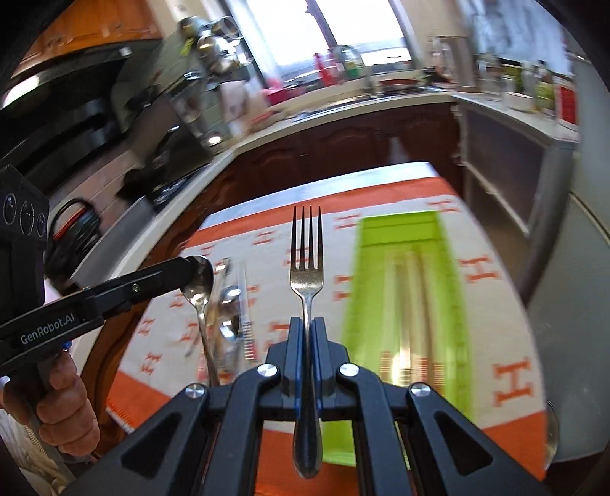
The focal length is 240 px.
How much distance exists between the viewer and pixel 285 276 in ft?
1.18

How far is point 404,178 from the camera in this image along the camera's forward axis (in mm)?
454

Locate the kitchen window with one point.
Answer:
(343, 34)

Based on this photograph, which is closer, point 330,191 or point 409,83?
point 330,191

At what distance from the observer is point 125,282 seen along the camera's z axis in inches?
4.48

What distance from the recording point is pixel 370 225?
12.54 inches

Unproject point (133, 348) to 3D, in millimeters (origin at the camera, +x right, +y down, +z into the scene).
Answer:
(-360, 178, 366)

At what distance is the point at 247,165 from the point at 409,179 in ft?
2.84

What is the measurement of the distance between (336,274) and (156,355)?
34.2cm

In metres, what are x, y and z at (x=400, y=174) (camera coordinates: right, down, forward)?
(0.217, -0.202, 0.473)

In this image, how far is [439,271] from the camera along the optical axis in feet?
0.85

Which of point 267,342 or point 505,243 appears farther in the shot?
point 505,243

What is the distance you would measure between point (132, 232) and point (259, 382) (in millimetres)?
690

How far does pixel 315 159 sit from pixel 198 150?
56.5 centimetres

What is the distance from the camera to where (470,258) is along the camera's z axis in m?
0.25

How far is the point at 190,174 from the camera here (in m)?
0.96

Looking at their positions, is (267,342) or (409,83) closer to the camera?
(267,342)

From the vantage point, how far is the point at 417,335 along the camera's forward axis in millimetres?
215
